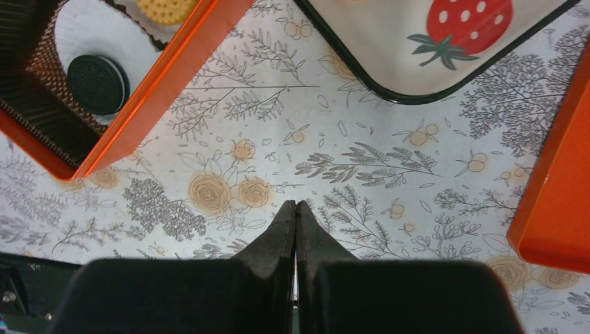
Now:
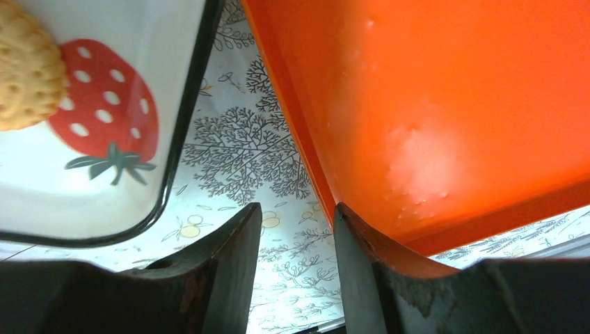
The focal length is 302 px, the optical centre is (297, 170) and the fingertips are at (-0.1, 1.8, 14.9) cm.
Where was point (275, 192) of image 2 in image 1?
[502, 138]
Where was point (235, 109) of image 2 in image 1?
[534, 56]
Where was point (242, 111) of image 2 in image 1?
[537, 60]
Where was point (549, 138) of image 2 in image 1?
out of view
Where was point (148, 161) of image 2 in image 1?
[470, 55]
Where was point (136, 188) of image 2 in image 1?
[439, 72]
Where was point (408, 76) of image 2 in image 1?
out of view
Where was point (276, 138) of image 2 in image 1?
[541, 93]
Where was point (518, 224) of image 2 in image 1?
out of view
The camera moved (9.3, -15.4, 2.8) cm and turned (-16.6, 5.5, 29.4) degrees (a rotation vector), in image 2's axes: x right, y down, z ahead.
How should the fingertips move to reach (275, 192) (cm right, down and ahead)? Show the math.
Match in image 1: (502, 138)
Lens distortion: small
Without the rotation = (502, 138) rotated by (16.6, -5.5, -29.4) degrees = (419, -48)
Shift in y = -48 - 192 = -240 px
Pixels from centre = -48 - 170 = -218 px
Depth = (focal length · move down - pixels from centre · move ahead) / shift = (302 · (-15.4) - (-218) · 2.8) / (-240) = (-4650.8 - (-610.4)) / (-240) = -4040.4 / (-240) = 16.8 cm
Right of the camera = (x - centre x) · depth / focal length = (275 - 297) · 16.8 / 302 = -1.2 cm
Down from the camera = (y - centre y) · depth / focal length = (192 - 170) · 16.8 / 302 = 1.2 cm
From the fingertips = (right, down, depth) - fingertips = (-1.2, 1.2, 16.8) - (-0.1, 1.8, 14.9) = (-1.1, -0.6, 1.9) cm
If I closed now, would that point be between the fingertips? no
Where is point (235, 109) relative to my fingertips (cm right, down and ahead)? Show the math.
Match in image 1: (534, 56)
Lens distortion: small
Without the rotation = (534, 56) rotated by (16.6, -5.5, -29.4) degrees = (417, -166)
Shift in y = -166 - 109 = -275 px
Pixels from centre = -166 - 170 = -336 px
Depth = (focal length · move down - pixels from centre · move ahead) / shift = (302 · (-15.4) - (-336) · 2.8) / (-275) = (-4650.8 - (-940.8)) / (-275) = -3710 / (-275) = 13.5 cm
Right of the camera = (x - centre x) · depth / focal length = (235 - 297) · 13.5 / 302 = -2.8 cm
Down from the camera = (y - centre y) · depth / focal length = (109 - 170) · 13.5 / 302 = -2.7 cm
From the fingertips = (right, down, depth) - fingertips = (-2.8, -2.7, 13.5) - (-0.1, 1.8, 14.9) = (-2.7, -4.5, -1.4) cm
If I closed now, would that point be between the fingertips? no
